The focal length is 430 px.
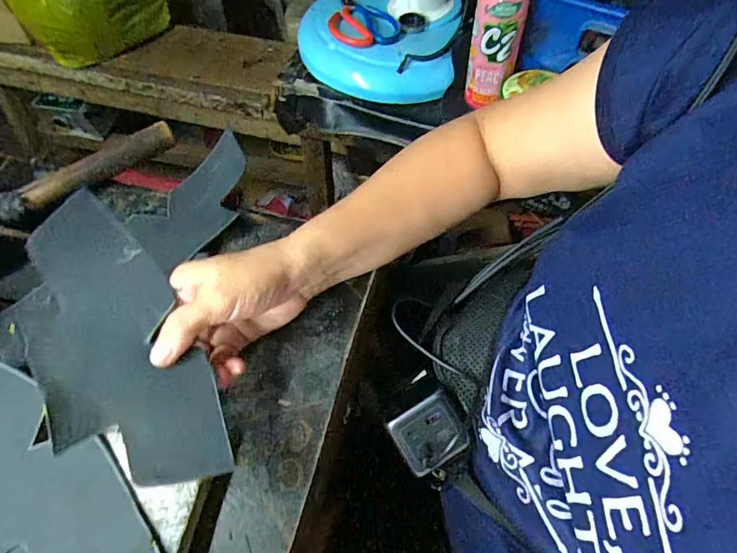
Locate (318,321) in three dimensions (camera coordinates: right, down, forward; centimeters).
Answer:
(-3.9, 3.5, 35.0)

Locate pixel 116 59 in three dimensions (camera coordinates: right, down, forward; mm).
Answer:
(-569, -493, 996)

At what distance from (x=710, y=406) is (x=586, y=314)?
78mm

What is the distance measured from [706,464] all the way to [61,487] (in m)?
0.343

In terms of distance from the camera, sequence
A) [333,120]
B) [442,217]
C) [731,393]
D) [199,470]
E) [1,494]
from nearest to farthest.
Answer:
[731,393] < [199,470] < [1,494] < [442,217] < [333,120]

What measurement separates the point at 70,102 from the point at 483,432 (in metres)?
1.341

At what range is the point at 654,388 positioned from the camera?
198mm

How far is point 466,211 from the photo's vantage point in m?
0.376

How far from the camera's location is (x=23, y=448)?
28.6 centimetres

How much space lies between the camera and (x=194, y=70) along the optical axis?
0.985 m

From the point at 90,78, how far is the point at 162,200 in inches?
33.53

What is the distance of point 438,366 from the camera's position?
35.8 cm

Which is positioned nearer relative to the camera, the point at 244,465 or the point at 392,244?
the point at 244,465

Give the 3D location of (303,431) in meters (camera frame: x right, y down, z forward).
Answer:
(-0.044, 0.107, 0.311)

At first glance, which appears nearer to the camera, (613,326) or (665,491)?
(665,491)

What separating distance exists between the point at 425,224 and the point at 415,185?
3.4 cm

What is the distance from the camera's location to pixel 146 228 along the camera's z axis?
1.319ft

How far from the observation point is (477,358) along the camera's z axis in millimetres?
349

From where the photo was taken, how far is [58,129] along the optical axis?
1.274 meters

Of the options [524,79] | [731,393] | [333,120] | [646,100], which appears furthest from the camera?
[333,120]

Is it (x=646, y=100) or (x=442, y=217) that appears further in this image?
(x=442, y=217)

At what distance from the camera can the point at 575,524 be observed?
0.775 feet

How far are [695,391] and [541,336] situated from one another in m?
0.102
